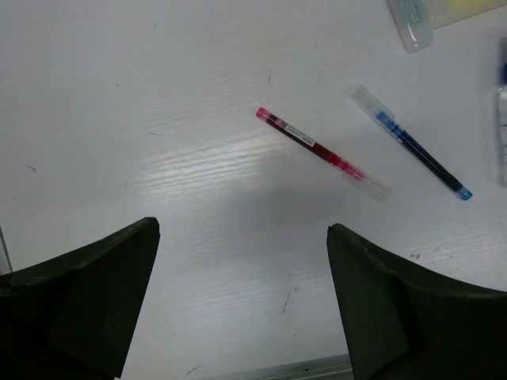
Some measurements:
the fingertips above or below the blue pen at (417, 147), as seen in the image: below
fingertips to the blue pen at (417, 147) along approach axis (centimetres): 12.6
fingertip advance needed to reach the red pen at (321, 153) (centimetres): 12.4
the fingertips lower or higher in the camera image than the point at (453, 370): higher
